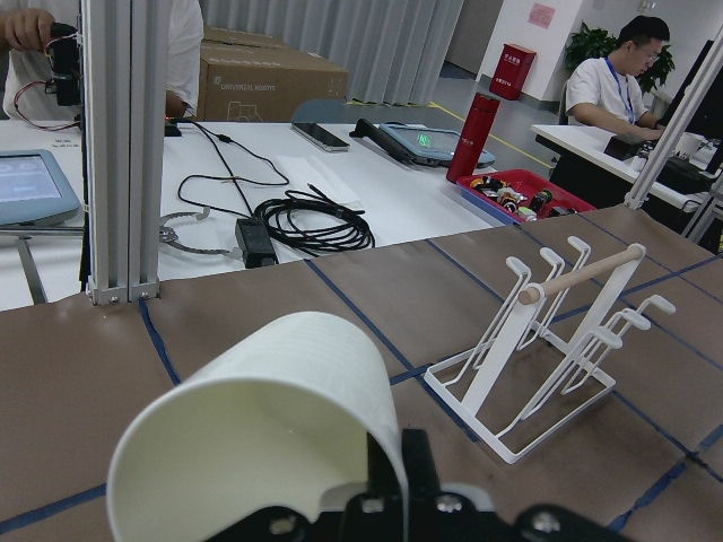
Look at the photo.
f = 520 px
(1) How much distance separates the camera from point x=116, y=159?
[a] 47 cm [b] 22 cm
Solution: a
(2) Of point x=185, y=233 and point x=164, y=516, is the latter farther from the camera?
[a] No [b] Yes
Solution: a
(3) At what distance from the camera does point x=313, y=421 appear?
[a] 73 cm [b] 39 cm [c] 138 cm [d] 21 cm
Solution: d
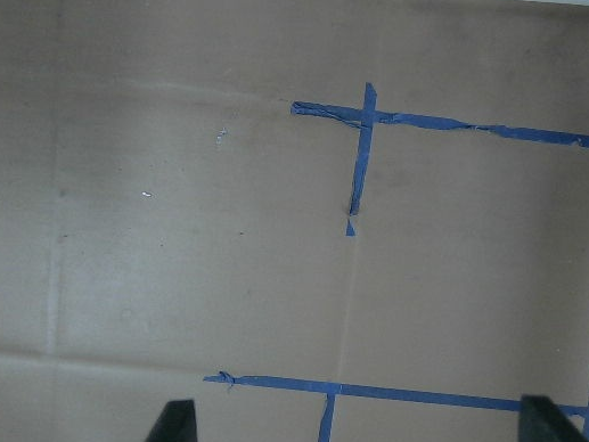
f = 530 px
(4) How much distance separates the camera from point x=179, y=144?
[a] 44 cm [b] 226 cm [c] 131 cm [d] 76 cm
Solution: a
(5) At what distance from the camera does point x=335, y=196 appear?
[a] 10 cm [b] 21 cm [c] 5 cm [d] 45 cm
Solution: d
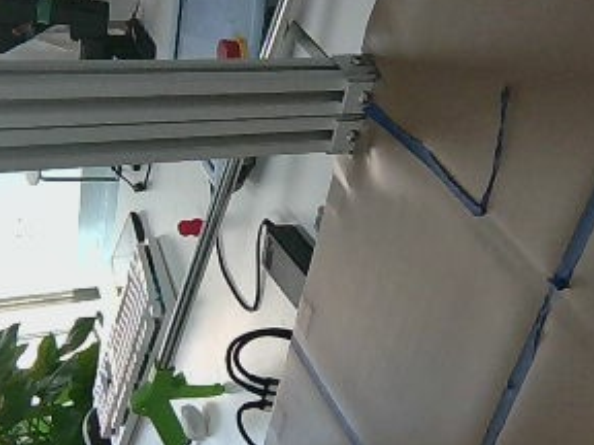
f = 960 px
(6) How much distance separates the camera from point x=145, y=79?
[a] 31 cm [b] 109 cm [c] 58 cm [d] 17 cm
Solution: c
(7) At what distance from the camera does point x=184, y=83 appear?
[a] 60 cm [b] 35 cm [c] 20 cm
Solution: a
